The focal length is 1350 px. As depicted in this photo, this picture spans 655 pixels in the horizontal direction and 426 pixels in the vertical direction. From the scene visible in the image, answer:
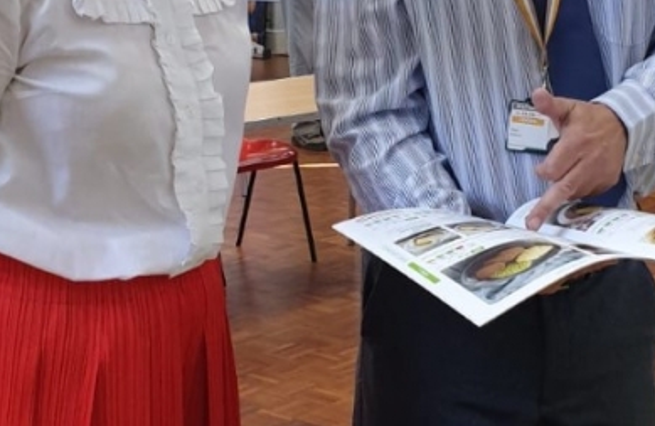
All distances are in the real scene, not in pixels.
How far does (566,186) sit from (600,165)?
4 centimetres

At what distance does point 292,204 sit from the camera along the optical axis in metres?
6.12

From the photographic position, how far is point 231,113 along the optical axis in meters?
1.51

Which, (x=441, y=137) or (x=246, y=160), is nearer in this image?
(x=441, y=137)

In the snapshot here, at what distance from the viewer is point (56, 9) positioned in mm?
1306

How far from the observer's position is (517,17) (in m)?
1.50

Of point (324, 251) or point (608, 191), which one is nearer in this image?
point (608, 191)

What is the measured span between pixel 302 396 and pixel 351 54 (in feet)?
7.98

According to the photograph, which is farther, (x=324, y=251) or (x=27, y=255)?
(x=324, y=251)

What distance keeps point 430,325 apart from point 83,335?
37 cm

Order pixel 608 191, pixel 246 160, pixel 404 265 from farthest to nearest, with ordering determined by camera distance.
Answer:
pixel 246 160
pixel 608 191
pixel 404 265

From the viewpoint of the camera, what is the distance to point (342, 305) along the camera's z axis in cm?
468

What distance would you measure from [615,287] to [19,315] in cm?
64

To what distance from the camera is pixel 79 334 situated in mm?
1406

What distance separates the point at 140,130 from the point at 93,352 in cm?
24

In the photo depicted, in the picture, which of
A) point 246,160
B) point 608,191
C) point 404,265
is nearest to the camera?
point 404,265

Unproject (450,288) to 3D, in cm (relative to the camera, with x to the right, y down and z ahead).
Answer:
(12, 7, 126)

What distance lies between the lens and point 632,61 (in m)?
1.55

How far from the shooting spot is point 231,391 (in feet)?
5.20

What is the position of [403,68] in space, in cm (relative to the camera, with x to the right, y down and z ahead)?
(9, -17, 154)

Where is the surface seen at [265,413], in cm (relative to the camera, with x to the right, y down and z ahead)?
(-17, 55, 374)

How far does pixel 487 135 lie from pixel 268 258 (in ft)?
12.4

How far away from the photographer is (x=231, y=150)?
5.00 ft
